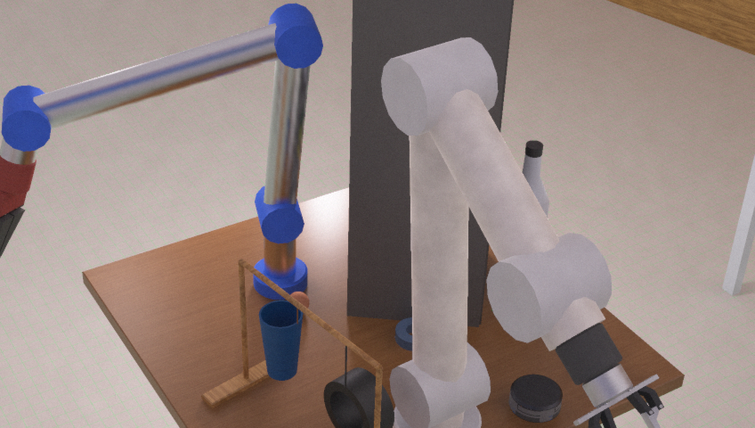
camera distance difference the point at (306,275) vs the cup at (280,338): 0.40m
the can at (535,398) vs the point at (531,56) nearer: the can at (535,398)
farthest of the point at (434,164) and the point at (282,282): the point at (282,282)
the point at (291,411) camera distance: 1.97m
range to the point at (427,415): 1.82m
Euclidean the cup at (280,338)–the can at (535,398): 0.44m
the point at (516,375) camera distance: 2.05m
